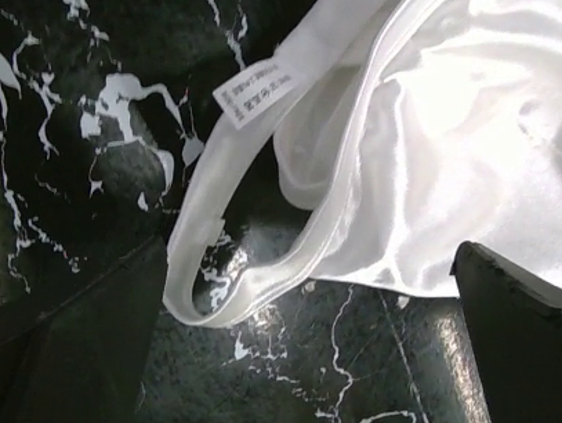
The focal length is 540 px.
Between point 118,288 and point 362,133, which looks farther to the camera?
point 362,133

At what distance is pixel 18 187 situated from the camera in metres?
0.172

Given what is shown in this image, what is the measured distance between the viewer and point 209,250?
201 millimetres

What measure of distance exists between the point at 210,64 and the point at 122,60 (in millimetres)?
29

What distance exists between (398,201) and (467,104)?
4.2cm

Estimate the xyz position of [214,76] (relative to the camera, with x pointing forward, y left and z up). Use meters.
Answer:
(0.186, 0.023, 0.047)

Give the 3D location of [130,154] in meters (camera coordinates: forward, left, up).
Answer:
(0.182, 0.050, 0.019)

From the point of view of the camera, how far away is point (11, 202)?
17.2 cm

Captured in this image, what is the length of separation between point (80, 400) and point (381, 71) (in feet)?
0.390

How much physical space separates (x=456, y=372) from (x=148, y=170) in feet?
0.594

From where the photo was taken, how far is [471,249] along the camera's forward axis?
13.5 centimetres

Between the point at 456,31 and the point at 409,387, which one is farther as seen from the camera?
the point at 409,387

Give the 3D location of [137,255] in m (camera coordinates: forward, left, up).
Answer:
(0.131, 0.034, -0.010)

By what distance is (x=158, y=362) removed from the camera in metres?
0.204

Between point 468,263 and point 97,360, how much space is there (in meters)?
0.087

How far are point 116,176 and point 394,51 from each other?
0.323 ft

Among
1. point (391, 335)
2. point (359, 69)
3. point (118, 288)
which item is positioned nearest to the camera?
point (118, 288)

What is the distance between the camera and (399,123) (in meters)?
0.177

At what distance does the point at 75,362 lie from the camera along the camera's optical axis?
0.326 feet

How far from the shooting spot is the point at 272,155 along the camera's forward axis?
20.1 cm

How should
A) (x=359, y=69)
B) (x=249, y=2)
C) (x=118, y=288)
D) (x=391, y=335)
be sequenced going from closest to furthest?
1. (x=118, y=288)
2. (x=359, y=69)
3. (x=249, y=2)
4. (x=391, y=335)

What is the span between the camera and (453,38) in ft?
0.549

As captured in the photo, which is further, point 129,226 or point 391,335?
point 391,335
